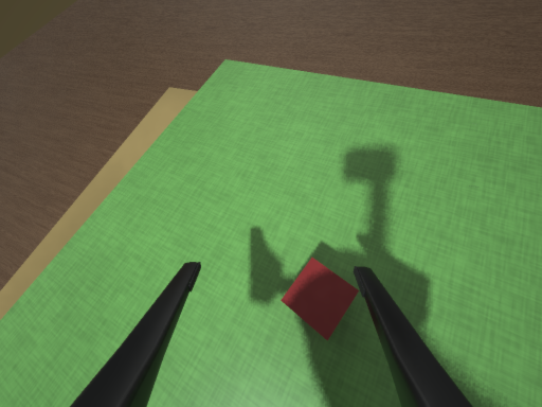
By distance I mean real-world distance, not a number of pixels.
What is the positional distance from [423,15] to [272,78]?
2371 mm

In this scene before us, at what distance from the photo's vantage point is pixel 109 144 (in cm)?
178.3

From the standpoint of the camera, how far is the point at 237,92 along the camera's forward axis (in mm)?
297

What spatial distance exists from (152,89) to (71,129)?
0.75m

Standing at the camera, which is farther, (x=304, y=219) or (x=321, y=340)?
(x=304, y=219)

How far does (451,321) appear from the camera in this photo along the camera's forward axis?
0.496 ft

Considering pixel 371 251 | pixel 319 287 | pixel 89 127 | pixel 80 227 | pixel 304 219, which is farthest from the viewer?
pixel 89 127

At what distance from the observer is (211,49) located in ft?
7.12

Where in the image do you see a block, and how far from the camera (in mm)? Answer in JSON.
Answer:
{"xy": [320, 297], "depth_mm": 141}

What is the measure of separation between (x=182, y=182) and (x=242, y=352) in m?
0.17

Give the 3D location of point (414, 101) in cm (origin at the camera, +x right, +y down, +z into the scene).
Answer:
(14.7, -10.5, 24.1)

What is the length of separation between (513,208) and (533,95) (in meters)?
1.85

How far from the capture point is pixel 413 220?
0.607ft

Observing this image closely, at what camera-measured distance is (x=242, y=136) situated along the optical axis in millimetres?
260

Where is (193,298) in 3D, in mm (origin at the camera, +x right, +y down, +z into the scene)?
(-62, 75, 187)

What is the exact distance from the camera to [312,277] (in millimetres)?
147

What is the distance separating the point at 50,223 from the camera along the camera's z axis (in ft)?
4.98

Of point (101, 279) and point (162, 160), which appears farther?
point (162, 160)
